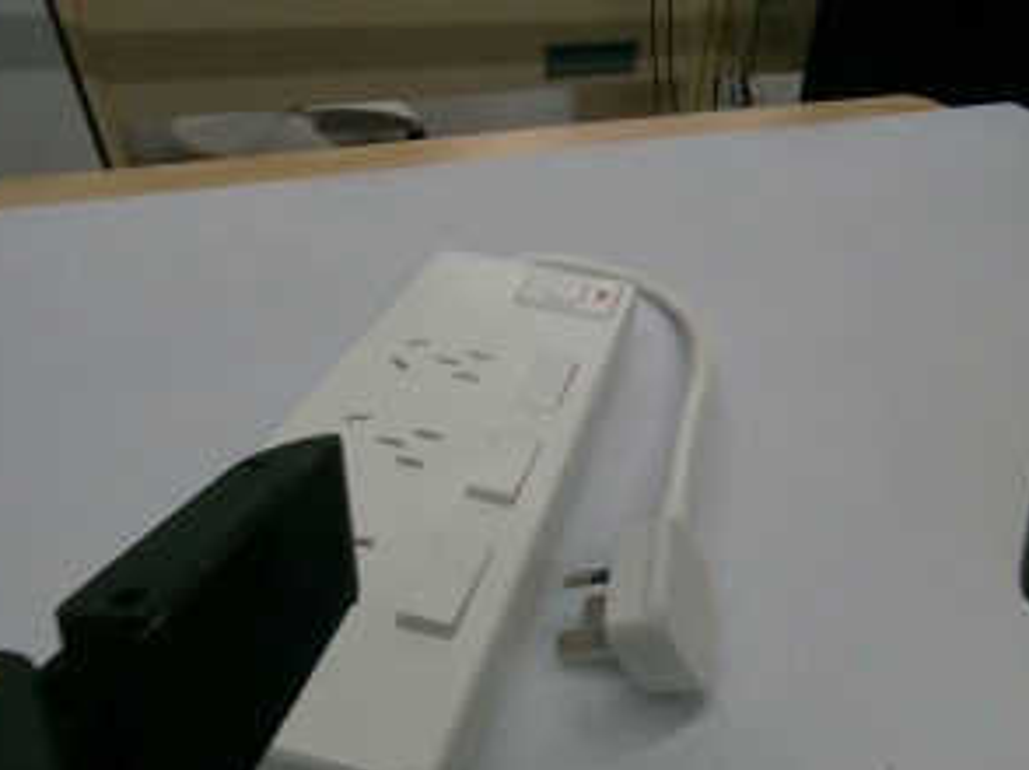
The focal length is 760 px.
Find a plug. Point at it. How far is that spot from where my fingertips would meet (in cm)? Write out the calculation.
Where the fingertips would meet: at (670, 470), depth ~ 11.4 cm
Plug: at (649, 621), depth ~ 17.3 cm
Ahead = object depth - fingertip depth = 17.3 - 11.4 = 5.9 cm
Right of the fingertips ~ 0.0 cm
Down from the fingertips ~ 3.8 cm
Total distance = sqrt(ahead**2 + right**2 + down**2) = sqrt(5.9**2 + 0.0**2 + 3.8**2) = 7.0 cm
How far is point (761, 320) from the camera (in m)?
0.345
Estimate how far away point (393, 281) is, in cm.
34.5
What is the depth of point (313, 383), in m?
0.284
